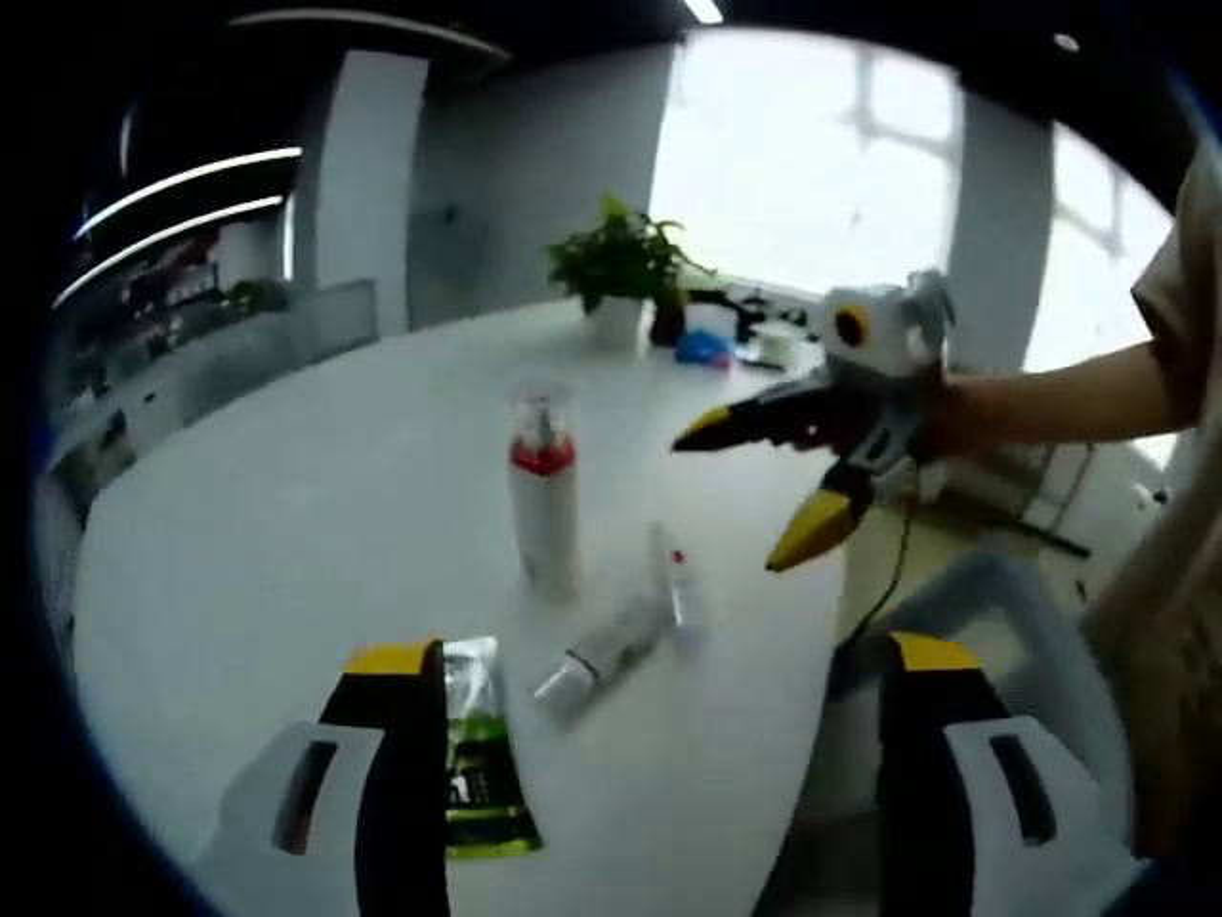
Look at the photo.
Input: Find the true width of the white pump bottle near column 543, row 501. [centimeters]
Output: roughly 4.5 centimeters
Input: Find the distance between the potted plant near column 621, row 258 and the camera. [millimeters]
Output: roughly 866 millimeters
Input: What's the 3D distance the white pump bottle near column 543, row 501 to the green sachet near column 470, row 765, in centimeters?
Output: roughly 17.9 centimeters
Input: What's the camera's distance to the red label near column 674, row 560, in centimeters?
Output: roughly 32.4 centimeters
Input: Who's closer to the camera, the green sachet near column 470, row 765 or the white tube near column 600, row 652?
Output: the green sachet
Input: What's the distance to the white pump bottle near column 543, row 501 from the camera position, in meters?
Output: roughly 0.257 meters
